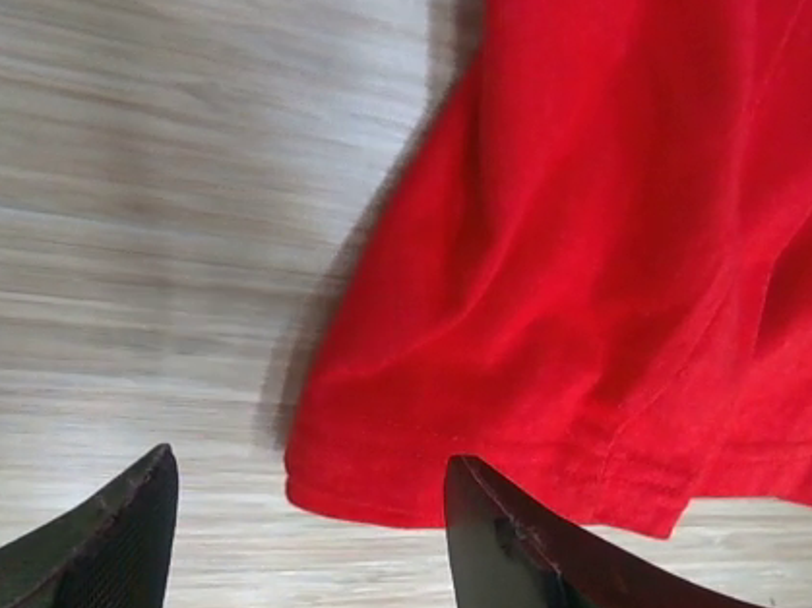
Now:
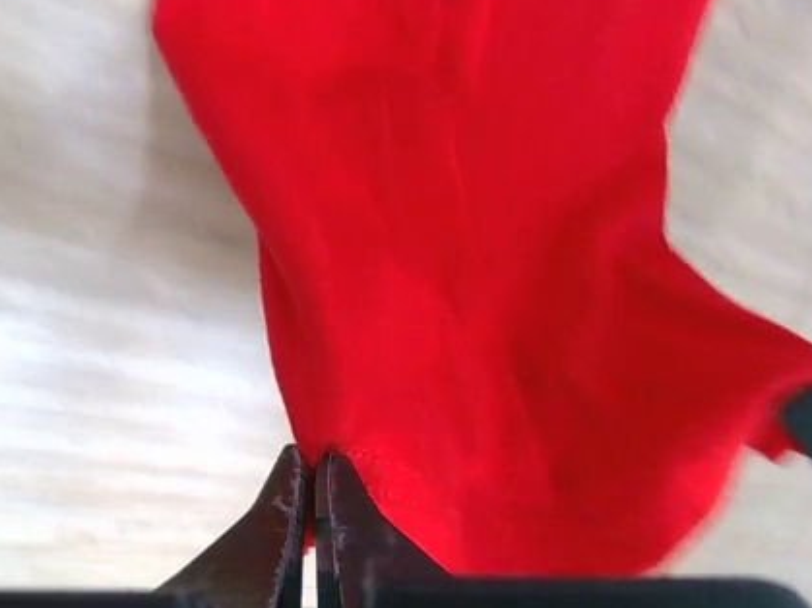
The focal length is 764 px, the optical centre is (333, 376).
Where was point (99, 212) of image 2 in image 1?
[329, 187]
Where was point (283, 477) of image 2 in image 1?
on the gripper
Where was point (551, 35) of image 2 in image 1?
out of view
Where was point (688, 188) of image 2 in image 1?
out of view
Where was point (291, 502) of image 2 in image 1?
on the gripper
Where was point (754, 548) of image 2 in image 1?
out of view
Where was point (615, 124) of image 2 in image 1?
out of view
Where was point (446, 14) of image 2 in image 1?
out of view
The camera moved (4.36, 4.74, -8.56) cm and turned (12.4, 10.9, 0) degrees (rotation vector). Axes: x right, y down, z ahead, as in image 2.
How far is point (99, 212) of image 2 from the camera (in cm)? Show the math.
Same point in image 1: (329, 187)
Lens distortion: small
Corrected for the turn = (329, 187) rotated by (-12.4, -10.9, 0) degrees = (183, 355)
Shift in y = 355 - 212 = 143 px
Pixels from centre = 355 - 376 = -21 px
Depth = (focal length * move down - pixels from centre * move ahead) / shift = (764 * 4.74 - (-21) * (-8.56)) / 143 = (3621.36 - 179.76) / 143 = 3441.6 / 143 = 24.1 cm
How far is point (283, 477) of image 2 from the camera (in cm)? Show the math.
Same point in image 1: it moves with the camera, so can't triangulate
Estimated depth: about 12.9 cm
